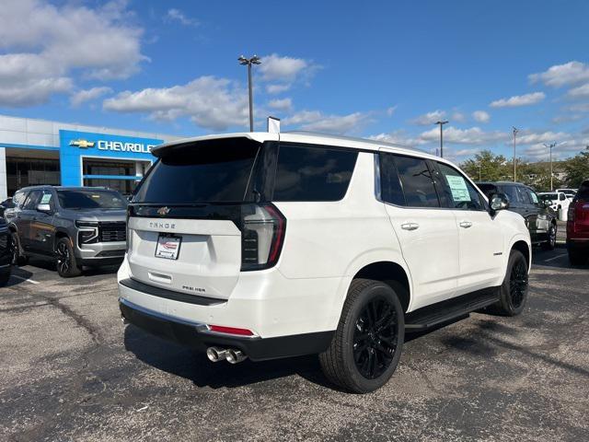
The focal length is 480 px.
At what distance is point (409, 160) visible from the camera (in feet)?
14.2

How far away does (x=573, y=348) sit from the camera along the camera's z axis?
4.59 metres

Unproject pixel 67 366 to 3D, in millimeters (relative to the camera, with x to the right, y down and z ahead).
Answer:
(-2020, 1291, 4242)

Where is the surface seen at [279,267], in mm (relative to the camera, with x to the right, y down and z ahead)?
(-94, 288, 2953)

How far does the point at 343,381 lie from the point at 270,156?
168 cm

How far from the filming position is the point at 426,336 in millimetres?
5004

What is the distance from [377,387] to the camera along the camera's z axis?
357cm

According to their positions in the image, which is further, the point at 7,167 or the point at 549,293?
the point at 7,167

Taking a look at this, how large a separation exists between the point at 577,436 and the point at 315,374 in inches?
73.9

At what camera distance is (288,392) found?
3.61 metres

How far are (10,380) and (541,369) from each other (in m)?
4.45

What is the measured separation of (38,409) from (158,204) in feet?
5.51

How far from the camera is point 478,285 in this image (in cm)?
494

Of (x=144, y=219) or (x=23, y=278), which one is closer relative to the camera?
(x=144, y=219)

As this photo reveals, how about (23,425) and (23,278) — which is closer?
(23,425)

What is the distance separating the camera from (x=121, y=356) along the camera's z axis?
4457 millimetres

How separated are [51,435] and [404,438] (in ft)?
7.27

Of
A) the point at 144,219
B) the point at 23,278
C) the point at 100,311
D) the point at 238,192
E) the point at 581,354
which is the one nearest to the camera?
the point at 238,192

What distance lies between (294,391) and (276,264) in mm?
1233

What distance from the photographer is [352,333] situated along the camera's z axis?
131 inches

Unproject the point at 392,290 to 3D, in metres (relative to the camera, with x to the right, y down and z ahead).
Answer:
(0.77, 0.55, 3.74)

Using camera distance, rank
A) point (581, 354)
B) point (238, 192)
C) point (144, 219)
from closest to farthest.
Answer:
point (238, 192) < point (144, 219) < point (581, 354)

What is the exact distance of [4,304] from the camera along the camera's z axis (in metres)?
6.78
